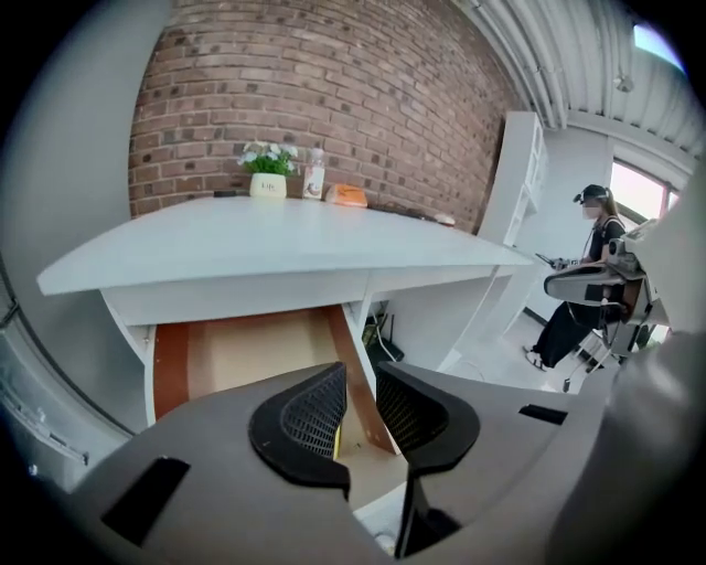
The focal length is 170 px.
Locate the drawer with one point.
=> 255,354
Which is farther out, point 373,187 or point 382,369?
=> point 373,187
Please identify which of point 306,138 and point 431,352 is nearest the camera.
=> point 306,138
